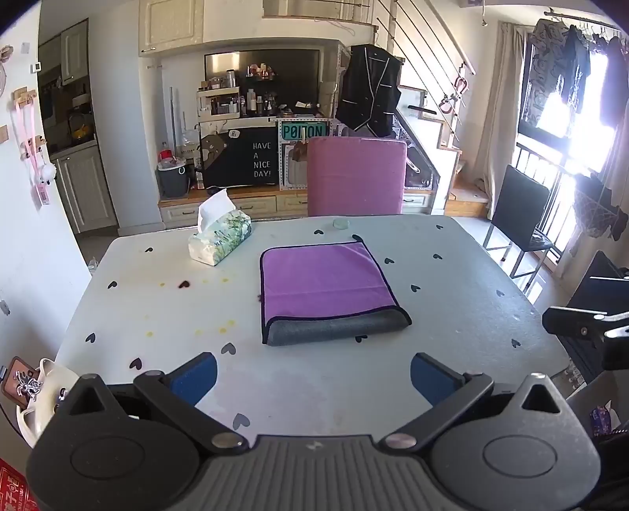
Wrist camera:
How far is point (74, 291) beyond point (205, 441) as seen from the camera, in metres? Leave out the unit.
0.985
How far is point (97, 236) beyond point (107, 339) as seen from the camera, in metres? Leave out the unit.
1.660
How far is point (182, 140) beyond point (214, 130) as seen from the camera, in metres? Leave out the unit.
0.297
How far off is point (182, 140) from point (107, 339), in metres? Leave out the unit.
2.333
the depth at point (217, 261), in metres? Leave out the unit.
0.716
